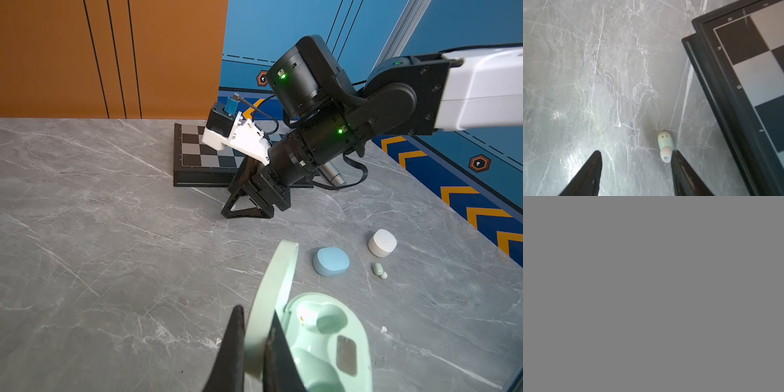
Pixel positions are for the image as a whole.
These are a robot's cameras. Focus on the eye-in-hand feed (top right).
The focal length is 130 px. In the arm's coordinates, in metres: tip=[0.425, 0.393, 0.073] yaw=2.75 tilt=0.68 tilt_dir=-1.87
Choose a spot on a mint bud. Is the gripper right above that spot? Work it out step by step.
Mint bud: at (665, 147)
Where the gripper would land: (638, 141)
Gap right in the image ≈ 0.028 m
Gap up in the image ≈ -0.002 m
Image right, in the arm's axes = (cos(yaw), sin(yaw)) = (cos(2.75), sin(2.75)) = (-0.924, 0.382)
Image up, in the arm's axes = (-sin(yaw), cos(yaw)) = (-0.382, -0.924)
Move = gap right × image right + gap up × image up = 0.028 × (-0.924, 0.382) + (-0.002) × (-0.382, -0.924) = (-0.025, 0.013) m
Goal = tip + move = (0.425, 0.393) + (-0.025, 0.013) = (0.400, 0.406) m
Distance to move = √((-0.025)² + 0.013²) = 0.028 m
Lined up (within 0.02 m)? 0.028 ≥ 0.02, so no
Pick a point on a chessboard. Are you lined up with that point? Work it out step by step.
Chessboard: at (776, 71)
Where the gripper would land: (638, 141)
Gap right in the image ≈ 0.121 m
Gap up in the image ≈ 0.062 m
Image right, in the arm's axes = (cos(yaw), sin(yaw)) = (cos(2.75), sin(2.75)) = (-0.924, 0.382)
Image up, in the arm's axes = (-sin(yaw), cos(yaw)) = (-0.382, -0.924)
Move = gap right × image right + gap up × image up = 0.121 × (-0.924, 0.382) + 0.062 × (-0.382, -0.924) = (-0.135, -0.011) m
Goal = tip + move = (0.425, 0.393) + (-0.135, -0.011) = (0.290, 0.382) m
Distance to move = √((-0.135)² + (-0.011)²) = 0.135 m
Lined up (within 0.02 m)? 0.135 ≥ 0.02, so no
